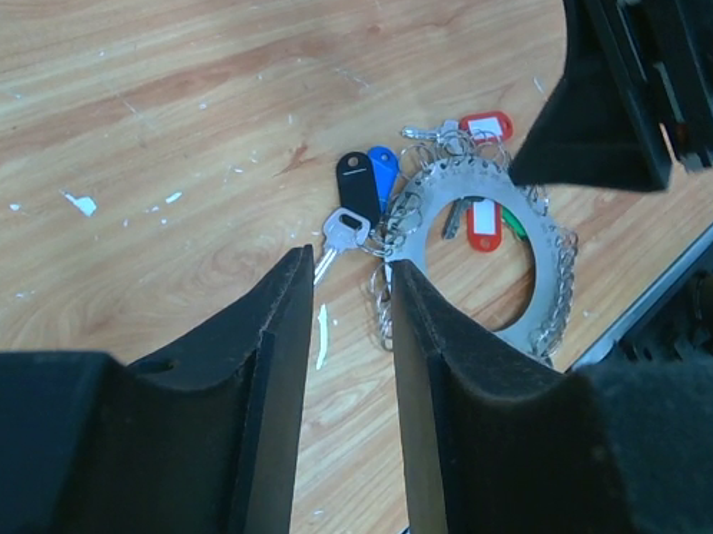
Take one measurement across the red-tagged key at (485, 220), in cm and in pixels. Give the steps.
Real span ≈ 3.3 cm
Endpoints: (485, 199), (485, 251)
Span in pixels = 251 − 199 = 52 px
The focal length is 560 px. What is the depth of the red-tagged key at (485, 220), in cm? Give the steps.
Distance = focal length × real span ÷ span in pixels = 560 × 3.3 ÷ 52 = 35.5 cm
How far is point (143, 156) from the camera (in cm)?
28.2
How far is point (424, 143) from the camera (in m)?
0.365
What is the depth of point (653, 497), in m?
0.030
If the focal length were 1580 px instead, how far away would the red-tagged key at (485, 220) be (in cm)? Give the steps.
Distance = focal length × real span ÷ span in pixels = 1580 × 3.3 ÷ 52 = 100.3 cm
